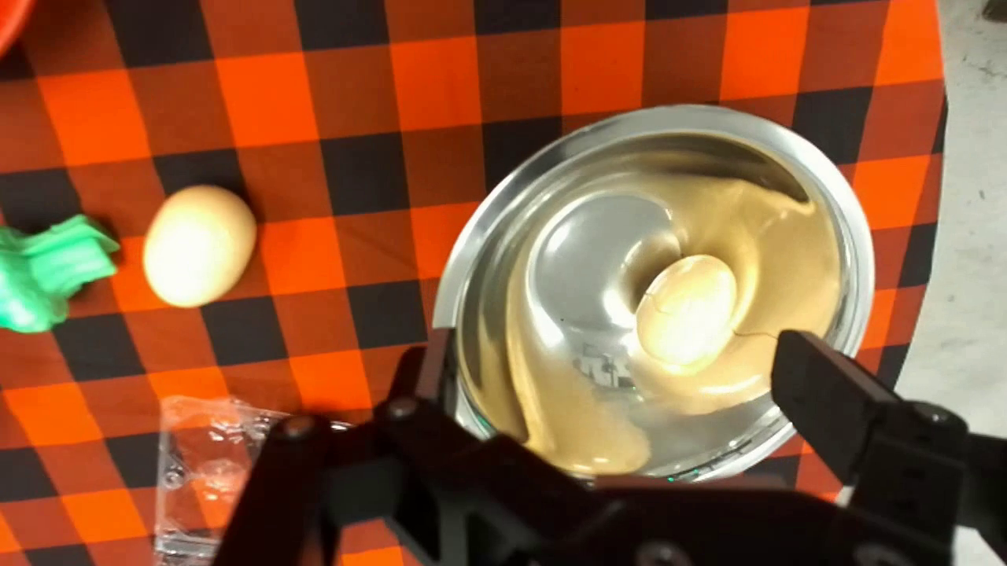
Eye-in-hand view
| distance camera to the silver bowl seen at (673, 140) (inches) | 9.0 |
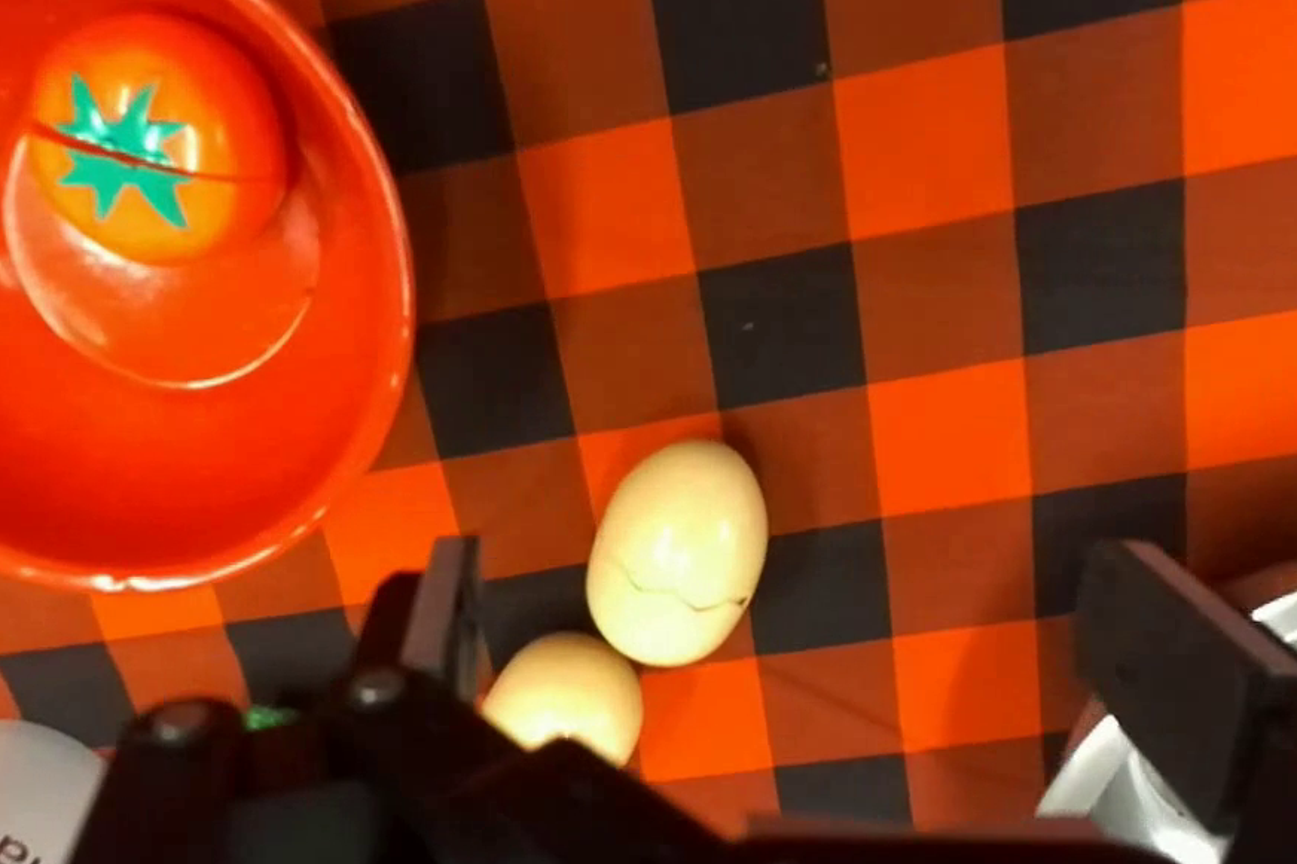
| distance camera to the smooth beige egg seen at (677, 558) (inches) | 10.6 |
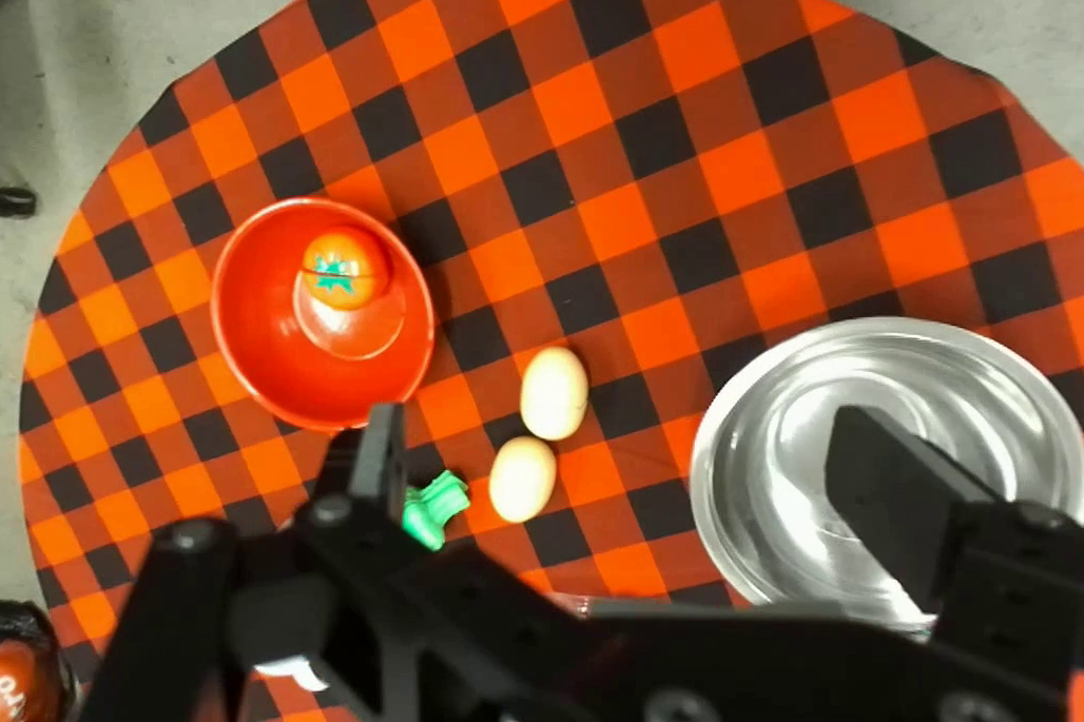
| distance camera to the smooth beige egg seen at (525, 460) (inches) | 21.0 |
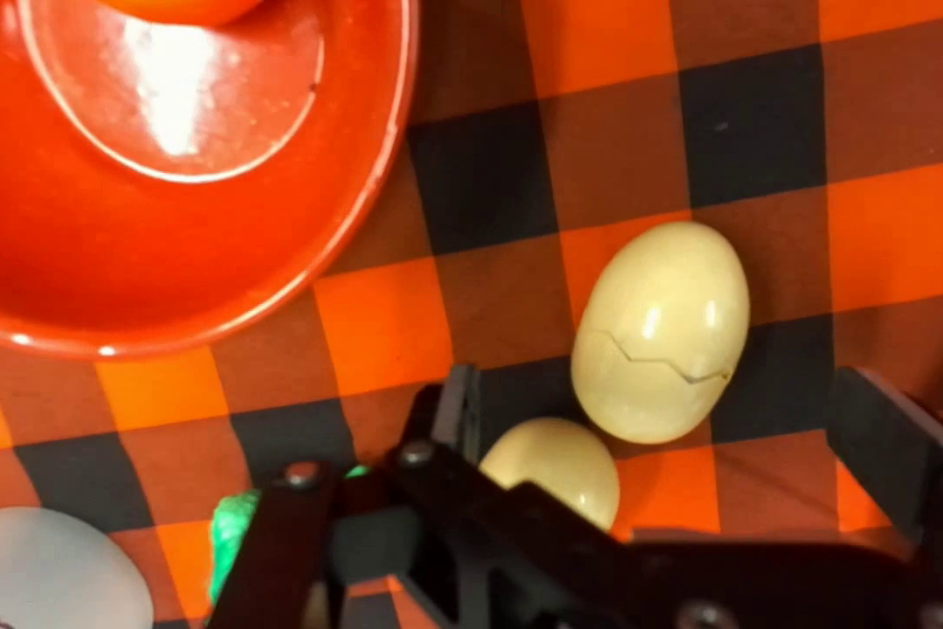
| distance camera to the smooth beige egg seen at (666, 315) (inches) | 6.2 |
